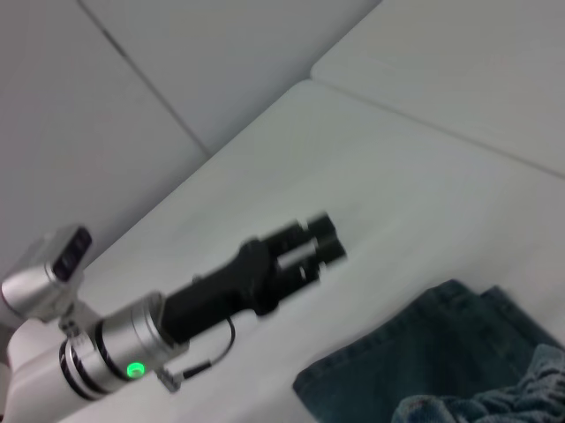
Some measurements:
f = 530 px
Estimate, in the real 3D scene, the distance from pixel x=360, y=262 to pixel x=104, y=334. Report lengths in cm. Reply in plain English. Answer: Pixel x=360, y=262 and pixel x=104, y=334 sit about 25.2 cm from each other.
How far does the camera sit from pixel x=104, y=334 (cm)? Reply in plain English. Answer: Pixel x=104, y=334 is at a depth of 41.5 cm.
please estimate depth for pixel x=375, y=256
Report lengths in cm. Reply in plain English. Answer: Pixel x=375, y=256 lies at roughly 53.4 cm from the camera.
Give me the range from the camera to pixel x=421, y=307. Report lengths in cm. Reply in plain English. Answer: Measured from the camera, pixel x=421, y=307 is 46.9 cm away.
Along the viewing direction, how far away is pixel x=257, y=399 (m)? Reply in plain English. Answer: Along the camera's viewing axis, pixel x=257, y=399 is 0.496 m out.
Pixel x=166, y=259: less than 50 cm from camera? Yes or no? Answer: no
